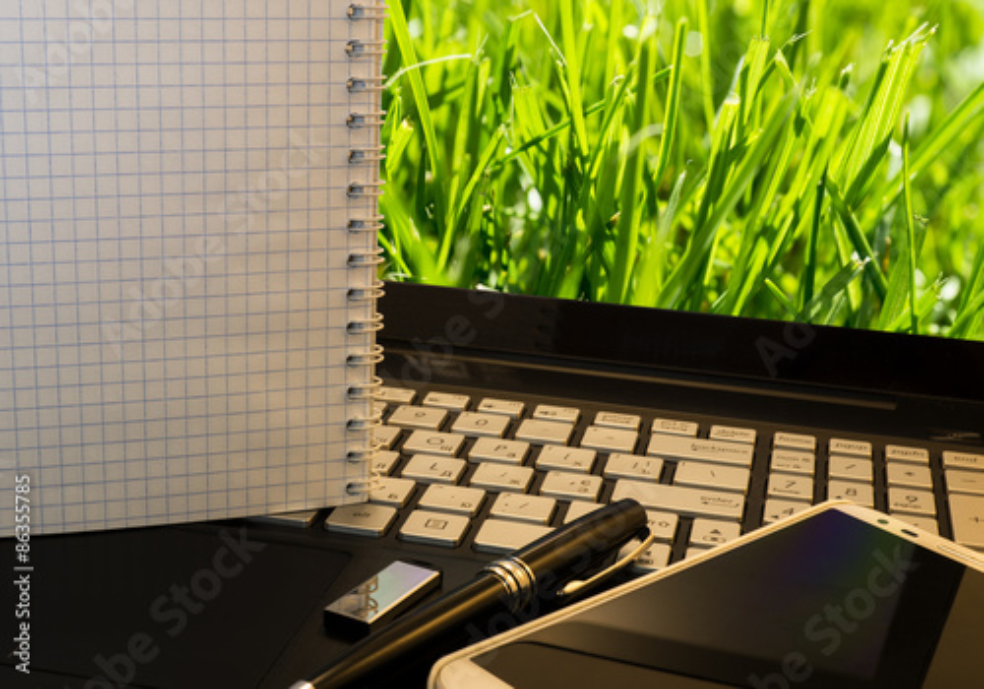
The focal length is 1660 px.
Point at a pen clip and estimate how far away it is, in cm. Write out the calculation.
Location: (607, 571)
Endpoints: (557, 597), (654, 540)
Size in the image = sqrt((654 - 557)^2 + (597 - 540)^2) = 113 px
Actual size: about 2.9 cm
Distance from the camera = focal length * actual size / size in the image = 1660 * 2.9 / 113 = 42.6 cm
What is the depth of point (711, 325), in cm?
56.0
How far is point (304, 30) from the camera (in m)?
0.43
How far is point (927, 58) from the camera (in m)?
0.56
